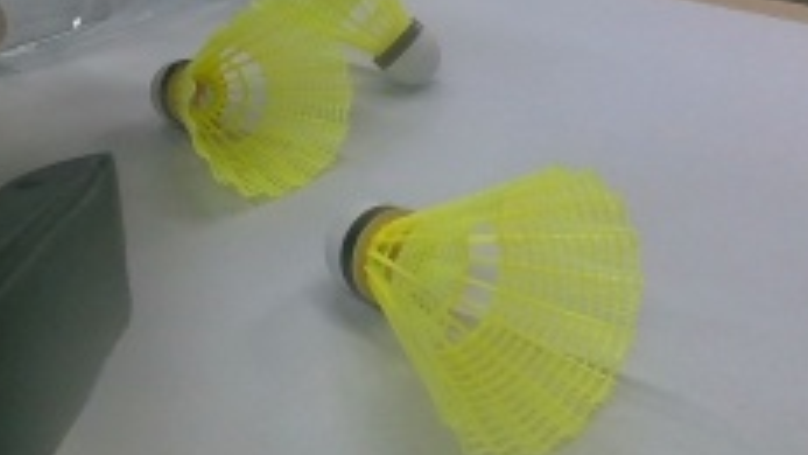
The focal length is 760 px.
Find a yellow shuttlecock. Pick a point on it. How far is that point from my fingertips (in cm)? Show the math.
Where the fingertips would meet: pixel (464, 190), depth: about 11.2 cm
Yellow shuttlecock: pixel (501, 274), depth: about 20.2 cm
Ahead = object depth - fingertip depth = 20.2 - 11.2 = 9.0 cm
Right of the fingertips: about 1.7 cm
Down from the fingertips: about 2.9 cm
Straight-line distance = sqrt(ahead^2 + right^2 + down^2) = sqrt(9.0^2 + 1.7^2 + 2.9^2) = 9.6 cm
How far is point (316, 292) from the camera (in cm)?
21.7
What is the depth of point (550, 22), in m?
0.407
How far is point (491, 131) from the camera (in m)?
0.302
